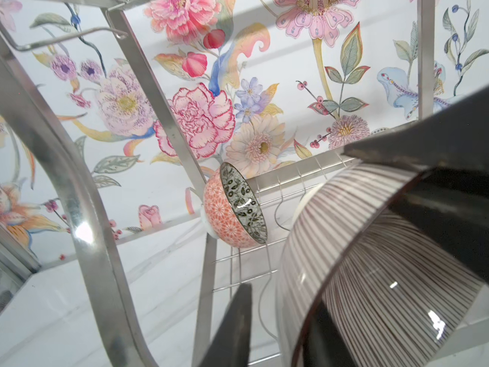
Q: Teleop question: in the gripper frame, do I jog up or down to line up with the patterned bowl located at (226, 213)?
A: down
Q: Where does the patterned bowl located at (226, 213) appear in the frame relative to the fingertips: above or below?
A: above
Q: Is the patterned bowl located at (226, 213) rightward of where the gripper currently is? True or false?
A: false
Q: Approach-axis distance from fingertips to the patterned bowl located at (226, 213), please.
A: 6.7 inches
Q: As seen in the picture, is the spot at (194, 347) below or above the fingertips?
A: below
